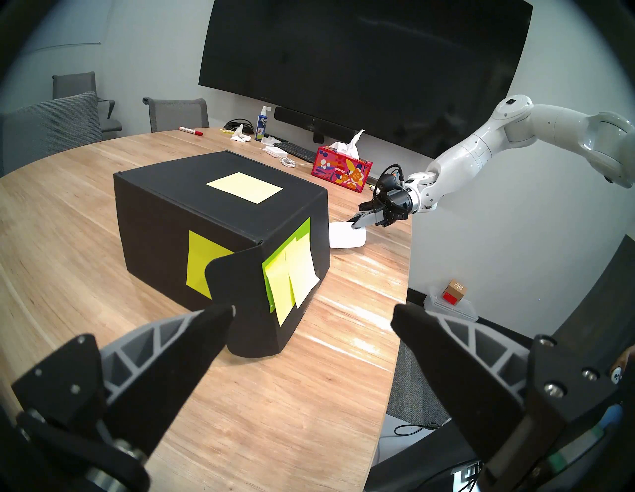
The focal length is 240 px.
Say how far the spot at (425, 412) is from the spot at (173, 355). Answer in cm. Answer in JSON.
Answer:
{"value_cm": 150}
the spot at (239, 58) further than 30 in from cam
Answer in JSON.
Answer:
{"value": true}
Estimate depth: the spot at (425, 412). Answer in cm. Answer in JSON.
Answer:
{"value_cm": 114}
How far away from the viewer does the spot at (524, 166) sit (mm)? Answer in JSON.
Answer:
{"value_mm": 1129}
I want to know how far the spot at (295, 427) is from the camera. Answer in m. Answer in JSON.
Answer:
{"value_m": 0.23}
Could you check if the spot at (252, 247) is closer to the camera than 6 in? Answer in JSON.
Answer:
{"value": false}
